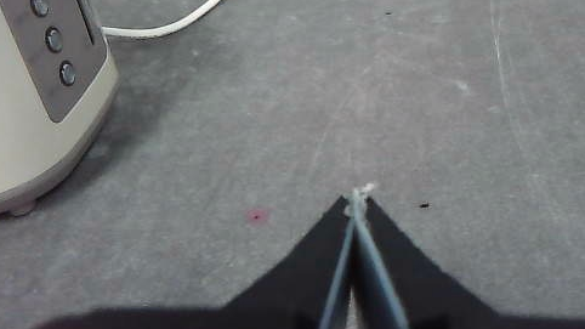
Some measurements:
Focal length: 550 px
Input: How far is it from the fingertips to the toaster at (21, 32)?
Output: From the end effector fingertips to the toaster at (21, 32) it is 223 millimeters.
